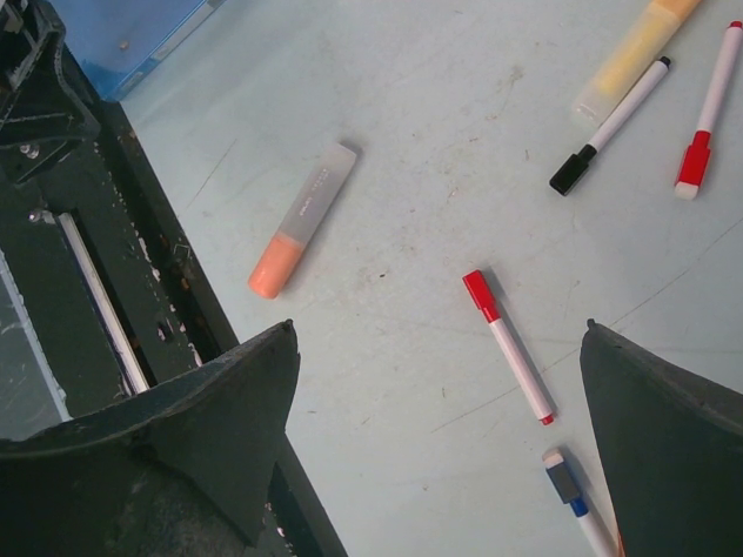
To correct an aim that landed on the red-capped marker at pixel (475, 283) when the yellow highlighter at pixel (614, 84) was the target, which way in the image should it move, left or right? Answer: Right.
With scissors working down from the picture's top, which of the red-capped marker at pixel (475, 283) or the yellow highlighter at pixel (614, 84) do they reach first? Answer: The yellow highlighter.
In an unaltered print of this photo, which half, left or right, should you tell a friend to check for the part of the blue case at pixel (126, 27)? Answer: Left.
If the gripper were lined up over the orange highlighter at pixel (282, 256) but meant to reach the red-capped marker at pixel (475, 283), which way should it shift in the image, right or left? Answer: Right.
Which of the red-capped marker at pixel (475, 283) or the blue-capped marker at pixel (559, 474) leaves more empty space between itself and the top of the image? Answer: The blue-capped marker.
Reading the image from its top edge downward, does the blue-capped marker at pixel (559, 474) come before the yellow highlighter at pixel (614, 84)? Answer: No.
